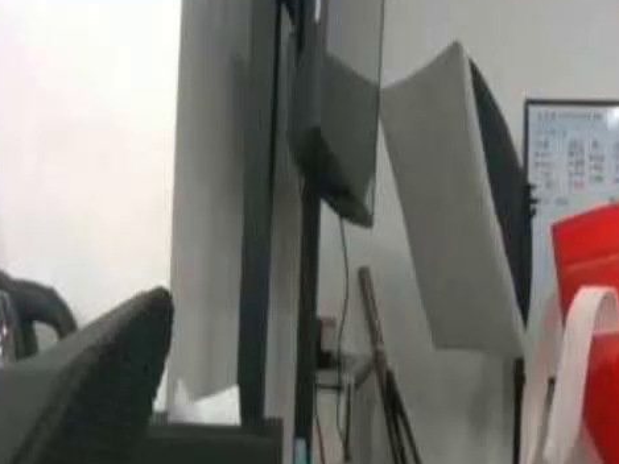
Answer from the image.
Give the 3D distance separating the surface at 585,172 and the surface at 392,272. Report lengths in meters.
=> 0.94 m
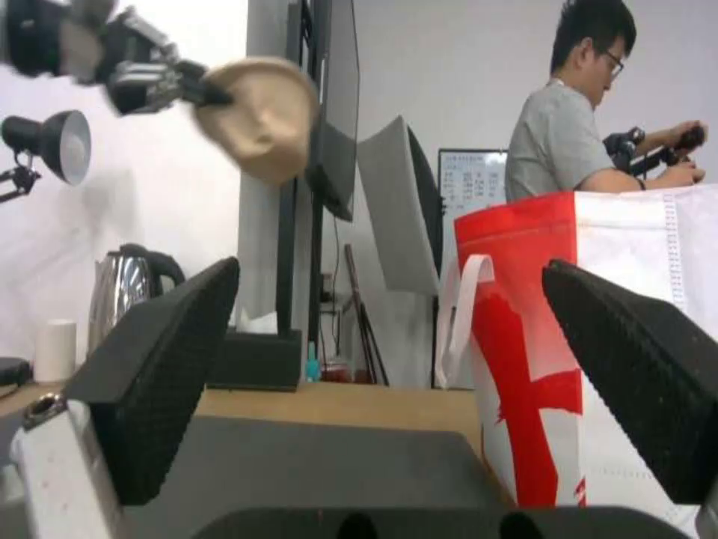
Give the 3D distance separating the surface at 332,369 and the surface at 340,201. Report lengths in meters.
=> 0.54 m
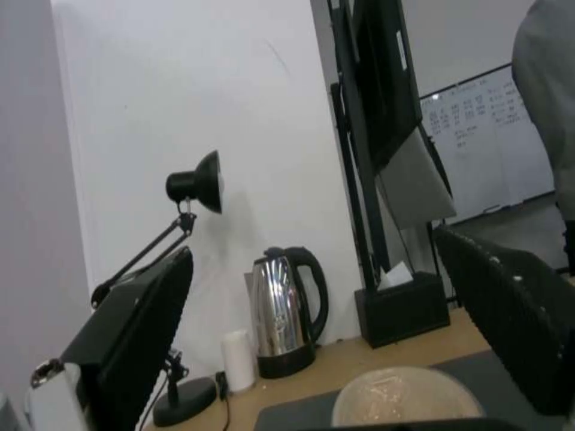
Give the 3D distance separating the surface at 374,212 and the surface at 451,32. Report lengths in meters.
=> 2.58 m
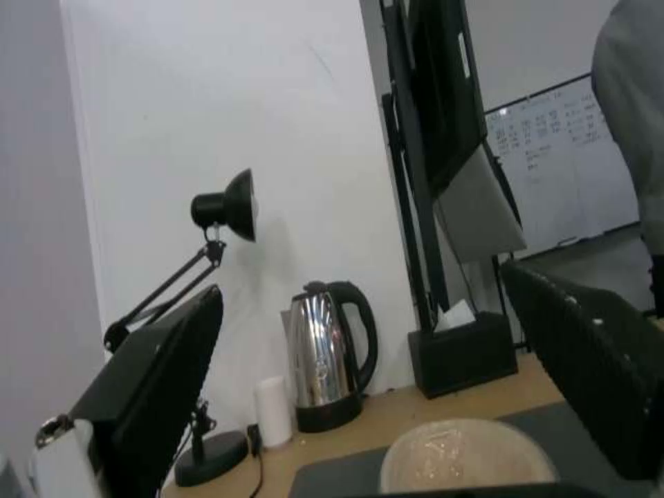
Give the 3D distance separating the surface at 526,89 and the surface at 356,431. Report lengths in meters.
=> 2.88 m
